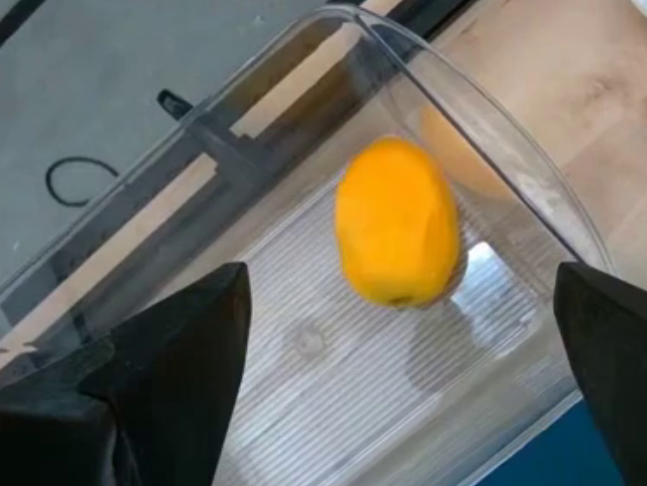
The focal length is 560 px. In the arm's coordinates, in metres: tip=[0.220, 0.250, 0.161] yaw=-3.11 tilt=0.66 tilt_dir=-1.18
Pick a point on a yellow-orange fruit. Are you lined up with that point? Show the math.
Yellow-orange fruit: at (398, 225)
Spot straight below the gripper: (470, 324)
Offset right in the image ≈ -0.022 m
Offset up in the image ≈ 0.037 m
Image right, in the arm's axes = (cos(yaw), sin(yaw)) = (cos(-3.11), sin(-3.11)) = (-1.000, -0.032)
Image up, in the arm's axes = (-sin(yaw), cos(yaw)) = (0.032, -1.000)
Move = offset right × image right + offset up × image up = -0.022 × (-1.000, -0.032) + 0.037 × (0.032, -1.000) = (0.023, -0.036) m
Goal = tip + move = (0.220, 0.250) + (0.023, -0.036) = (0.243, 0.214) m
Length of the move = √(0.023² + (-0.036)²) = 0.043 m
Lined up (within 0.02 m)? 0.043 ≥ 0.02, so no
